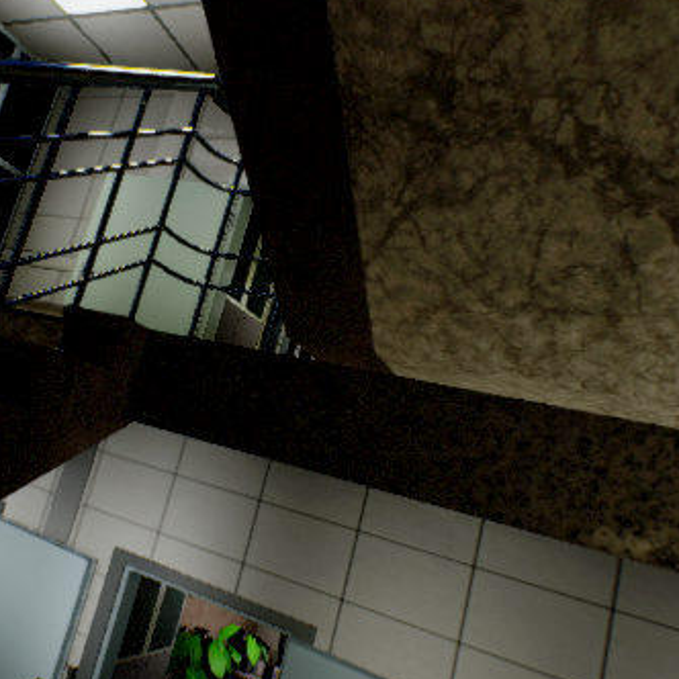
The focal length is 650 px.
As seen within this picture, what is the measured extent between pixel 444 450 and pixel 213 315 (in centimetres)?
439

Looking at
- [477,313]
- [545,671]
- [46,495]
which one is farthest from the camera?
[46,495]

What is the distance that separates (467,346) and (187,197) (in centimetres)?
508

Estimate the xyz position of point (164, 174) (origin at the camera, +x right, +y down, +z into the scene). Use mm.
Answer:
(-1774, -1646, 6339)

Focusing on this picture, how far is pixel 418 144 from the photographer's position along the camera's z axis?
1.16 metres

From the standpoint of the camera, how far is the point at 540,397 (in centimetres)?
161

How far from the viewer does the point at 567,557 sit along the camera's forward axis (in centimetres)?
444

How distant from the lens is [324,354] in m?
1.76

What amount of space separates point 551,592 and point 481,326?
11.7ft

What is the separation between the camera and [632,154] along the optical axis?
41.7 inches

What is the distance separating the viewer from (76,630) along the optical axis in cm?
510

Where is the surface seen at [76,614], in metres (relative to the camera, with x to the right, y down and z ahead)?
(-2.17, 2.26, 5.12)

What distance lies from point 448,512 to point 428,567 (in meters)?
0.40

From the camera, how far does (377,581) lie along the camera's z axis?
471 cm

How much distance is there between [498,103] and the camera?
3.51ft

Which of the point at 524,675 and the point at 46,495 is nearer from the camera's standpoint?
the point at 524,675

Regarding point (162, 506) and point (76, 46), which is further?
point (76, 46)

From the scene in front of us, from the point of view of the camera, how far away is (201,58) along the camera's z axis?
6.26m

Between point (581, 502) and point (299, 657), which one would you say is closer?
point (581, 502)

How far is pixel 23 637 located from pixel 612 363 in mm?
5551

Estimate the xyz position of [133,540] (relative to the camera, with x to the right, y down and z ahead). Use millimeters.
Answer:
(-1752, 1702, 5342)

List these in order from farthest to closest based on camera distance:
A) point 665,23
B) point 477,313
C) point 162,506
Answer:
point 162,506, point 477,313, point 665,23

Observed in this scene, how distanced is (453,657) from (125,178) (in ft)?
16.3
